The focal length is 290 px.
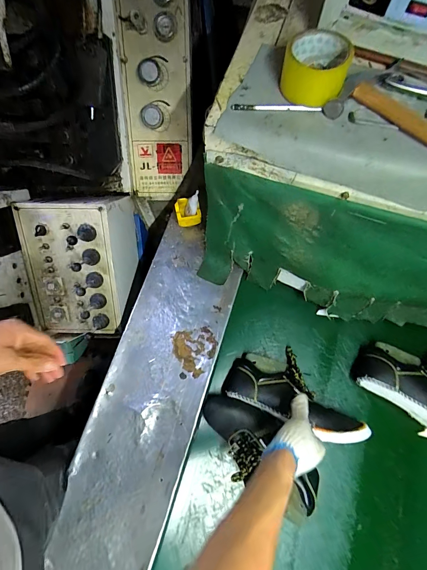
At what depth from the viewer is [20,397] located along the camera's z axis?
130.4cm

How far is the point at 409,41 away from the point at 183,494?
89.4 cm

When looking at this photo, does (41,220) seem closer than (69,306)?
Yes

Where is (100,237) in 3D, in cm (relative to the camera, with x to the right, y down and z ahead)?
(-27.0, -11.4, 70.0)

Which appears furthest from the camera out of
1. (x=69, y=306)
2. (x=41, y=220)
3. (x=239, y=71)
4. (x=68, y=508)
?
(x=69, y=306)

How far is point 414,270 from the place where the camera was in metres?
0.54

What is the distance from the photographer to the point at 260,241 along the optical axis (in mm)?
620

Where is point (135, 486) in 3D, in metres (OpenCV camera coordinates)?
(-0.156, 0.405, 0.586)

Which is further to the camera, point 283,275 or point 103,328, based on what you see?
point 103,328

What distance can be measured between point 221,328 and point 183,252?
21.9cm

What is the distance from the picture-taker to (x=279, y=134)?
1.367 ft

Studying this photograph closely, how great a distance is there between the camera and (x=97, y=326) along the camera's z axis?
30.09 inches

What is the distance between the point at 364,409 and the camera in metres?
0.66

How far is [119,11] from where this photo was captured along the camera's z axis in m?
0.70

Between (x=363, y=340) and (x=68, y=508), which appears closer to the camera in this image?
(x=68, y=508)

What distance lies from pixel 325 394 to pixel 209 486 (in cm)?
32.6

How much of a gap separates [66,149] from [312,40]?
629 millimetres

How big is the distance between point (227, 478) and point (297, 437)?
0.26 meters

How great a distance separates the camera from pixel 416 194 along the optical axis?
0.42 metres

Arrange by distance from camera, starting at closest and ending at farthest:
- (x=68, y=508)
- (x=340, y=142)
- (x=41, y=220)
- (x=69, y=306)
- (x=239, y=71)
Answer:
(x=340, y=142) < (x=239, y=71) < (x=68, y=508) < (x=41, y=220) < (x=69, y=306)

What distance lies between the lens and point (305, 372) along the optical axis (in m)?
0.70

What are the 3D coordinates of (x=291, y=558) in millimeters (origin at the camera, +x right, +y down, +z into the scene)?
(155, 539, 574)

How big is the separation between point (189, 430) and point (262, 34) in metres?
0.75
